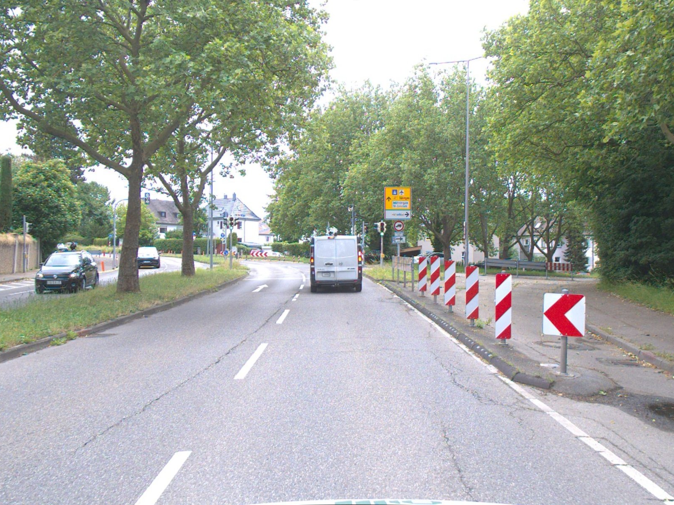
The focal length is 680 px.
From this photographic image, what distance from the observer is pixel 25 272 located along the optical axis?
45.0 meters

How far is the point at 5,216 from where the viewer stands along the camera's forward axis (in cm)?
4757

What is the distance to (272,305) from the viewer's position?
750 inches

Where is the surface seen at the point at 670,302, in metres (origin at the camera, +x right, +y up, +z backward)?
(7.89, -1.13, -15.91)

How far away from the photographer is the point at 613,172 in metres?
22.5

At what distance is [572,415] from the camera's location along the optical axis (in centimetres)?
659

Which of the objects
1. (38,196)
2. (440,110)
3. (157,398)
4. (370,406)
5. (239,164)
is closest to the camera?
(370,406)

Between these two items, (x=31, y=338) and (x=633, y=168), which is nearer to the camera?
(x=31, y=338)

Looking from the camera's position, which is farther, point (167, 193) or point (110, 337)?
point (167, 193)

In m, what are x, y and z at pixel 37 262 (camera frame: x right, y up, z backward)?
(-21.48, -0.69, -49.30)

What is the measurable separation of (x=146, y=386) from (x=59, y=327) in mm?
5108

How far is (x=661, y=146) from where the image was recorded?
21.8 metres

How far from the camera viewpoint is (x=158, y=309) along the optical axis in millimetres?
17586

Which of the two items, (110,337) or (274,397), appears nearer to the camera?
(274,397)

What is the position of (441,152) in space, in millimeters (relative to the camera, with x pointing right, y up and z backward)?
(8130, 7379, -52623)

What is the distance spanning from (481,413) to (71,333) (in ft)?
27.2

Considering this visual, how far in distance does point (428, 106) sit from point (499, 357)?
45.7 metres

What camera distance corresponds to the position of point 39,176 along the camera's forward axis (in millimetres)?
50548

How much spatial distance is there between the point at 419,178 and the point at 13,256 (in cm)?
3542

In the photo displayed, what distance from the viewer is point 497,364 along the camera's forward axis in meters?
9.32

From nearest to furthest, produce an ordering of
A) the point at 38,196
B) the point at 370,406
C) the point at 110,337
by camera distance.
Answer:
the point at 370,406
the point at 110,337
the point at 38,196

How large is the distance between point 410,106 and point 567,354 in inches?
1926

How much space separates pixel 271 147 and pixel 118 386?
2956cm
